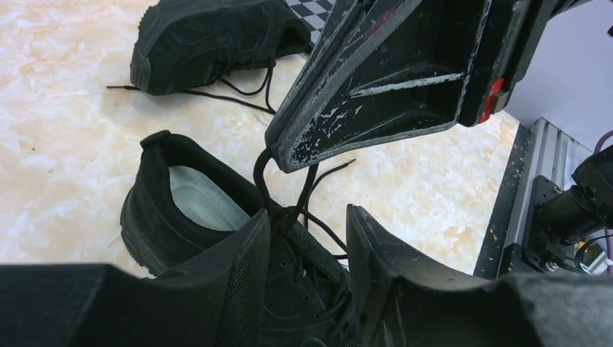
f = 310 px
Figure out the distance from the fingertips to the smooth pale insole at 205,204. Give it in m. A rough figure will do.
Distance is 0.14 meters.

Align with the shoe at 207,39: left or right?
I'd say left.

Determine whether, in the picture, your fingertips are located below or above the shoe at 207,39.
The fingertips appear below the shoe at 207,39 in the picture.

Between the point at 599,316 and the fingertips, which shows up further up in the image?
In the image, the fingertips appear further up.

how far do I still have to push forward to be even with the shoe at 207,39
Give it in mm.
About 234 millimeters.

